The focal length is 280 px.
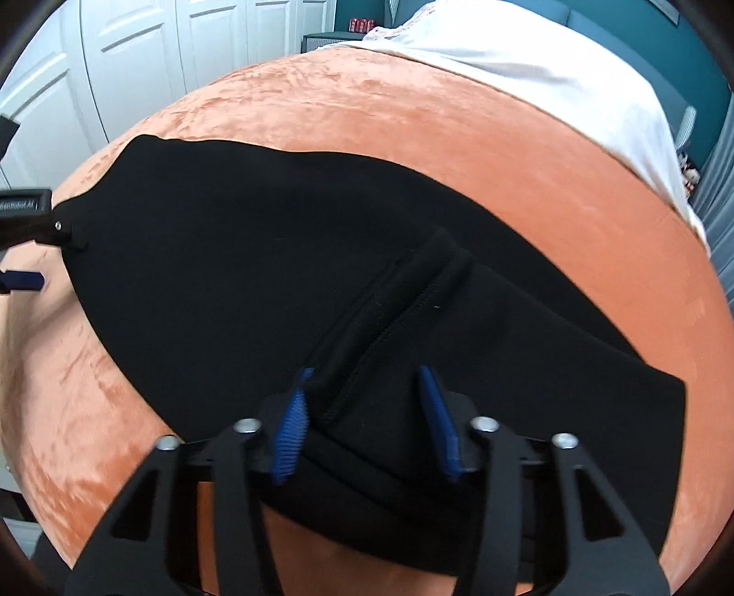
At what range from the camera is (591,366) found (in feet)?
0.459

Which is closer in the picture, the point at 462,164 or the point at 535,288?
the point at 535,288

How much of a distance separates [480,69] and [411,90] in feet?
1.518

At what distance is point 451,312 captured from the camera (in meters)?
0.146

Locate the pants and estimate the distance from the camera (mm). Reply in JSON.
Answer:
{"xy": [275, 257], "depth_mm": 155}

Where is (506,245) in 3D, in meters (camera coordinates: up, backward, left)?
(0.037, -0.183, -0.099)

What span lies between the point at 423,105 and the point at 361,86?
0.123 meters

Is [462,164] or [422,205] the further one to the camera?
[462,164]

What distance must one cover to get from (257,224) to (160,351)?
0.318 ft

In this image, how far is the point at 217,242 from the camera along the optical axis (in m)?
0.158

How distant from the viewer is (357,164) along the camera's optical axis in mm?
207

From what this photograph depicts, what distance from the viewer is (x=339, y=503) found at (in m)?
0.096

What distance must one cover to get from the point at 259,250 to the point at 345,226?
54 millimetres

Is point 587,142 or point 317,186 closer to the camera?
point 317,186

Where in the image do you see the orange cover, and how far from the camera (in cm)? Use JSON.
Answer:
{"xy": [413, 138], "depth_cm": 29.8}

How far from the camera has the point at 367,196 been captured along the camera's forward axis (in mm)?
182

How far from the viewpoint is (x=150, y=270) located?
14.5cm

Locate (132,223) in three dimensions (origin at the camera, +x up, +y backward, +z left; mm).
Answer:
(61, -166, 189)

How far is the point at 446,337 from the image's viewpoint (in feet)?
0.454

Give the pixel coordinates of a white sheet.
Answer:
(551, 83)
